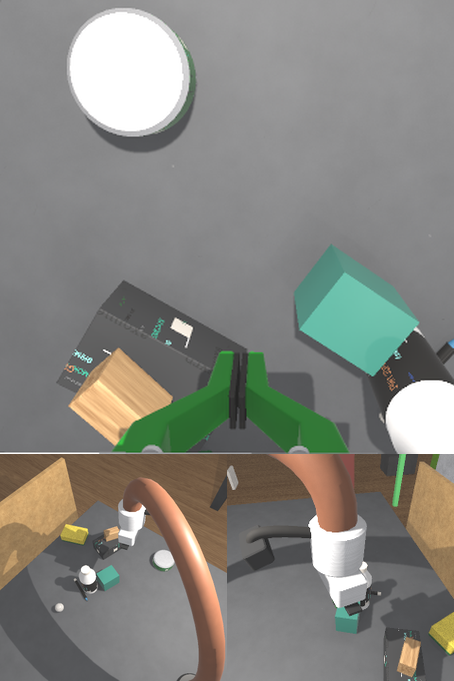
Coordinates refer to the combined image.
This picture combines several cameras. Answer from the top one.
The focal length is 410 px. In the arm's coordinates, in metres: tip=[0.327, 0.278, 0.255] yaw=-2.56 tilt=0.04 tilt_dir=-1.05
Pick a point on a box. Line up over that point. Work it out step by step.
Box: at (150, 344)
Going straight down, the gripper lands at: (255, 226)
Gap right in the image: about -0.078 m
Gap up in the image: about -0.077 m
Image right, in the arm's axes = (cos(yaw), sin(yaw)) = (cos(-2.56), sin(-2.56)) = (-0.836, -0.549)
Image up, in the arm's axes = (-sin(yaw), cos(yaw)) = (0.549, -0.836)
Move = gap right * image right + gap up * image up = -0.078 * (-0.836, -0.549) + (-0.077) * (0.549, -0.836) = (0.023, 0.107) m
Goal = tip + move = (0.327, 0.278) + (0.023, 0.107) = (0.350, 0.385) m
Distance to move = sqrt(0.023^2 + 0.107^2) = 0.109 m
Already lined up (within 0.02 m)? 0.109 >= 0.02, so no
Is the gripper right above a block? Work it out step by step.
Block: at (352, 311)
Going straight down, the gripper lands at: (255, 226)
Gap right in the image: about 0.070 m
Gap up in the image: about -0.045 m
Image right, in the arm's axes = (cos(yaw), sin(yaw)) = (cos(-2.56), sin(-2.56)) = (-0.836, -0.549)
Image up, in the arm's axes = (-sin(yaw), cos(yaw)) = (0.549, -0.836)
Move = gap right * image right + gap up * image up = 0.070 * (-0.836, -0.549) + (-0.045) * (0.549, -0.836) = (-0.083, -0.001) m
Goal = tip + move = (0.327, 0.278) + (-0.083, -0.001) = (0.244, 0.277) m
Distance to move = sqrt((-0.083)^2 + (-0.001)^2) = 0.083 m
Lined up (within 0.02 m)? 0.083 >= 0.02, so no
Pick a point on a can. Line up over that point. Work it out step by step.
Can: at (130, 73)
Going straight down, the gripper lands at: (255, 226)
Gap right in the image: about -0.084 m
Gap up in the image: about 0.118 m
Image right, in the arm's axes = (cos(yaw), sin(yaw)) = (cos(-2.56), sin(-2.56)) = (-0.836, -0.549)
Image up, in the arm's axes = (-sin(yaw), cos(yaw)) = (0.549, -0.836)
Move = gap right * image right + gap up * image up = -0.084 * (-0.836, -0.549) + 0.118 * (0.549, -0.836) = (0.135, -0.053) m
Goal = tip + move = (0.327, 0.278) + (0.135, -0.053) = (0.462, 0.225) m
Distance to move = sqrt(0.135^2 + (-0.053)^2) = 0.145 m
Already lined up (within 0.02 m)? 0.145 >= 0.02, so no
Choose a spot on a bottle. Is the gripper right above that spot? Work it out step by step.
Bottle: at (425, 403)
Going straight down, the gripper lands at: (255, 226)
Gap right in the image: about 0.110 m
Gap up in the image: about -0.088 m
Image right, in the arm's axes = (cos(yaw), sin(yaw)) = (cos(-2.56), sin(-2.56)) = (-0.836, -0.549)
Image up, in the arm's axes = (-sin(yaw), cos(yaw)) = (0.549, -0.836)
Move = gap right * image right + gap up * image up = 0.110 * (-0.836, -0.549) + (-0.088) * (0.549, -0.836) = (-0.140, 0.013) m
Goal = tip + move = (0.327, 0.278) + (-0.140, 0.013) = (0.187, 0.291) m
Distance to move = sqrt((-0.140)^2 + 0.013^2) = 0.141 m
Lined up (within 0.02 m)? 0.141 >= 0.02, so no
